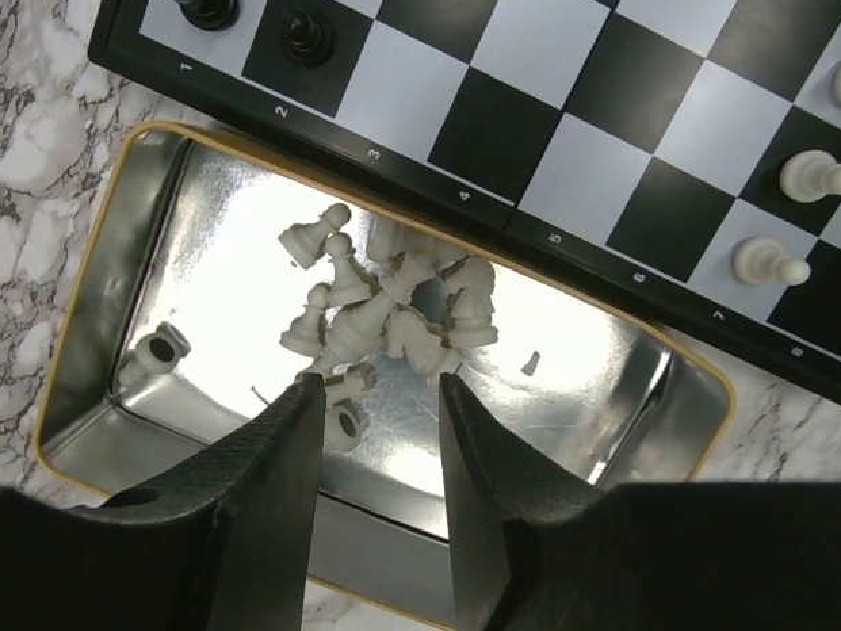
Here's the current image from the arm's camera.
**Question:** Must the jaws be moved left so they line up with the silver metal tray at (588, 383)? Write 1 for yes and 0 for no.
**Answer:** 0

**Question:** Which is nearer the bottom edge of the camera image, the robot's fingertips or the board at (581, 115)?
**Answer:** The robot's fingertips.

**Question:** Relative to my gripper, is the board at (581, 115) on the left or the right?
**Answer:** Right.

